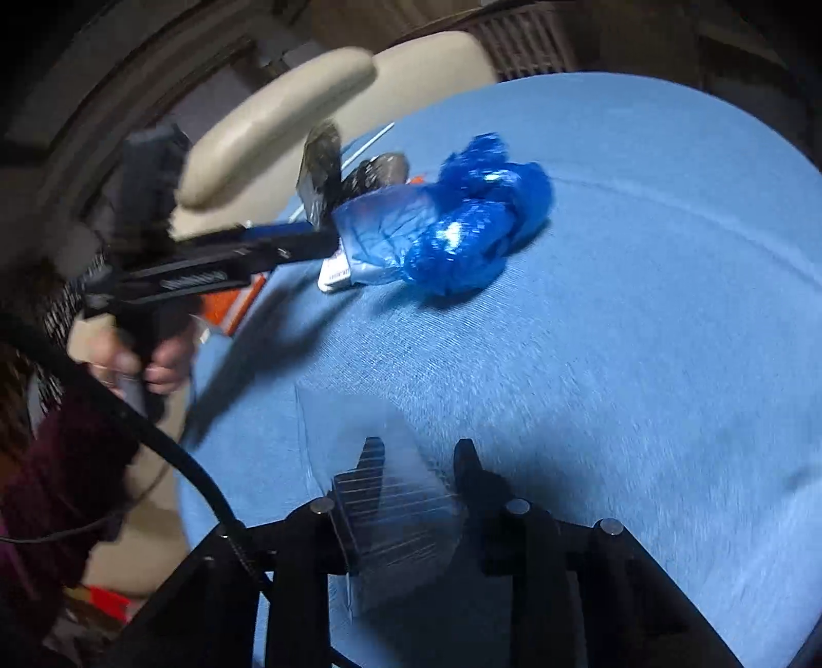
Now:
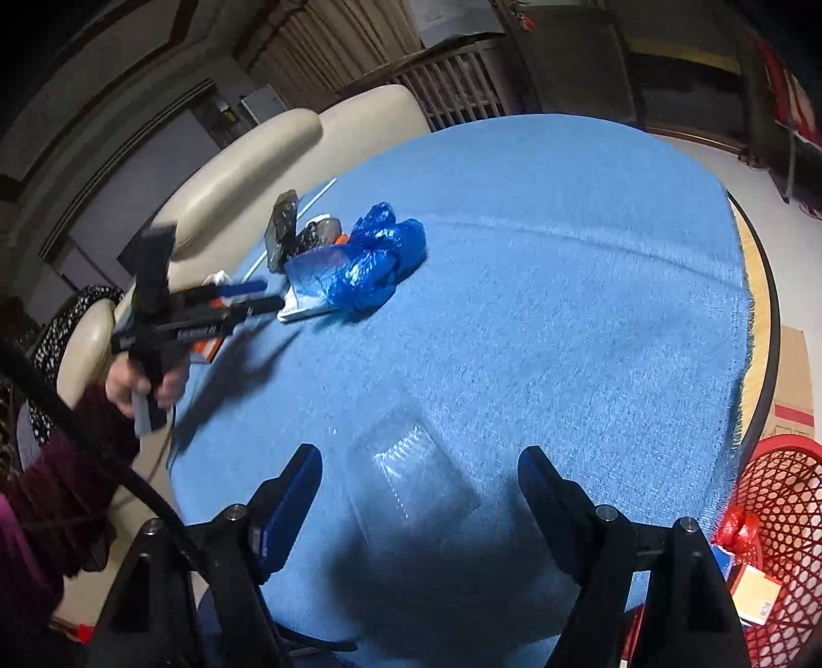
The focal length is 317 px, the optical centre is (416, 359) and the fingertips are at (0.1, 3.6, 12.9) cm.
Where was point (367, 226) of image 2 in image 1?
[471, 163]
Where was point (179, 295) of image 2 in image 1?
[188, 241]
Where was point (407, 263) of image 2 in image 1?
[527, 228]
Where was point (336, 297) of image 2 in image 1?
[419, 271]
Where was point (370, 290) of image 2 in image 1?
[477, 264]
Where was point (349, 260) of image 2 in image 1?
[443, 213]
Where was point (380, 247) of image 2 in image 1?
[494, 198]
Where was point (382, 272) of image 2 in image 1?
[494, 237]
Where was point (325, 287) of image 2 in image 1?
[400, 252]
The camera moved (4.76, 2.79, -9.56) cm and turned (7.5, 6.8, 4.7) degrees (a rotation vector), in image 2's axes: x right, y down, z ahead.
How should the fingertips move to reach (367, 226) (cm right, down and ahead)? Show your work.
In image 1: (471, 163)
Lens distortion: too large to triangulate
Depth by eye ≈ 26.2 cm
Right of the camera ≈ -4.4 cm
Down from the camera ≈ -11.8 cm
Offset = (right, down, depth) - fingertips = (-4.4, -11.8, 26.2) - (0.1, 3.6, 12.9) = (-4.5, -15.4, 13.3) cm
If I closed now, would that point be between the fingertips? no
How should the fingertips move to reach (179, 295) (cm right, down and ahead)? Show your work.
In image 1: (188, 241)
Lens distortion: too large to triangulate
Depth by eye ≈ 22.9 cm
Right of the camera ≈ -22.0 cm
Down from the camera ≈ -5.9 cm
Offset = (right, down, depth) - fingertips = (-22.0, -5.9, 22.9) - (0.1, 3.6, 12.9) = (-22.1, -9.5, 10.0) cm
If I closed now, would that point be between the fingertips? no
